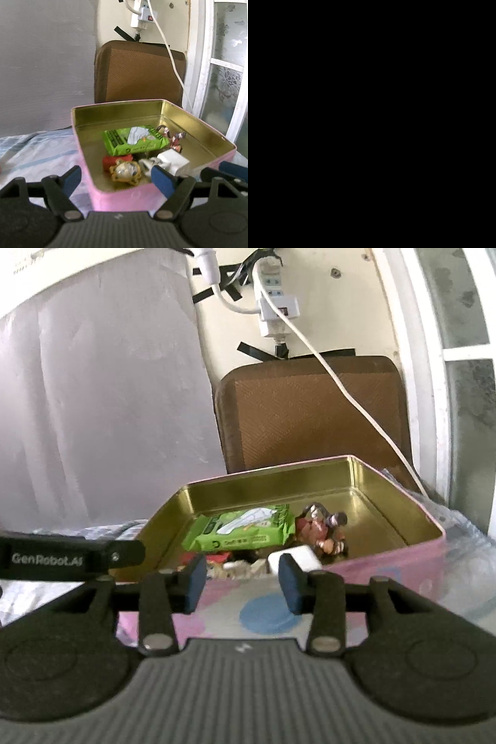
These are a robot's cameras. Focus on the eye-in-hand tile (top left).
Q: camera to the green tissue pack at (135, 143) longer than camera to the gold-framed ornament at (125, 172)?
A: yes
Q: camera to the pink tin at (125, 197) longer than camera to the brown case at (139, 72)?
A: no
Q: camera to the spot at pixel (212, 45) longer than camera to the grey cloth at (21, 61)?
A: yes
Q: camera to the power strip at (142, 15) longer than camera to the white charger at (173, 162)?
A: yes
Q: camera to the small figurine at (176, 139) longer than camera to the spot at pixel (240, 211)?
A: yes
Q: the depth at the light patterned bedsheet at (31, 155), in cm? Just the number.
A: 30.5
